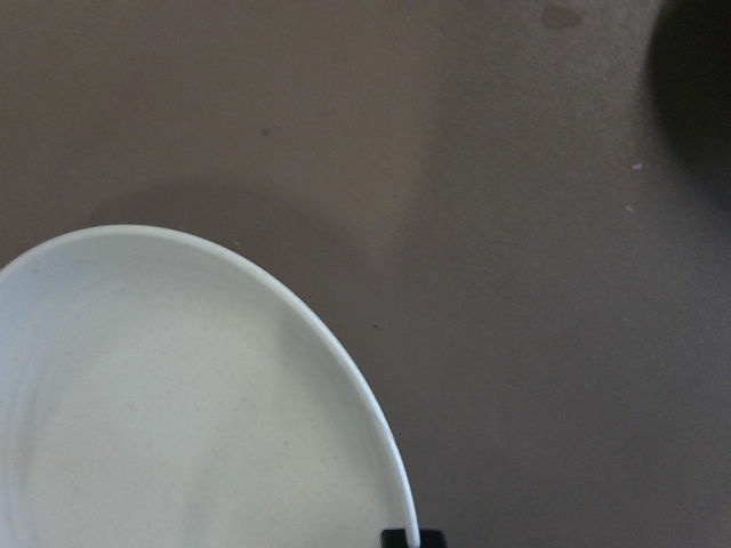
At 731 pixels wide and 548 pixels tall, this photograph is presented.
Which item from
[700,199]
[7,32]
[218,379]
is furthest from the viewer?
[7,32]

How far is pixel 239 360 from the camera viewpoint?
7.27 inches

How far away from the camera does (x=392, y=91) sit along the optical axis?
17.8 centimetres

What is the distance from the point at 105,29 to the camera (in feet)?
0.651

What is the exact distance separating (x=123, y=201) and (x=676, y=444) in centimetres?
20.7

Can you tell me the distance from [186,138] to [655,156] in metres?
0.158

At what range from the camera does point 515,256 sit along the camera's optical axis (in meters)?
0.170

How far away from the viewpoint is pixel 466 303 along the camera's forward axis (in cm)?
17.3

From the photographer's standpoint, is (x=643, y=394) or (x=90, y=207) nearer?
(x=643, y=394)

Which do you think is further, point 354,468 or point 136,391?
point 136,391

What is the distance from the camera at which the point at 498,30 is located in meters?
0.171

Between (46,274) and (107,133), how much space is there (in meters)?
0.057

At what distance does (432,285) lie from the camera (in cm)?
17.6

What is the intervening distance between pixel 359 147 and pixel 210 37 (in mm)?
69

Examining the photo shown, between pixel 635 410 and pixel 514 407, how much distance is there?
3.7 centimetres

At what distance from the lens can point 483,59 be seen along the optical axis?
17.2 centimetres

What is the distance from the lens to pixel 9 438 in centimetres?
21.1

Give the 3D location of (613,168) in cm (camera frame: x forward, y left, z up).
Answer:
(16.5, -7.8, 3.2)

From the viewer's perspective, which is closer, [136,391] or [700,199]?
[700,199]

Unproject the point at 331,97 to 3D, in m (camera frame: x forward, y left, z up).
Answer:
(0.182, 0.012, 0.060)

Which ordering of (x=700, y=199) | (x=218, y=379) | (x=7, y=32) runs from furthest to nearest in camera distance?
1. (x=7, y=32)
2. (x=218, y=379)
3. (x=700, y=199)

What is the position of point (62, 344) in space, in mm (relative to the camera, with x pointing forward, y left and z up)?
(200, 115, -27)
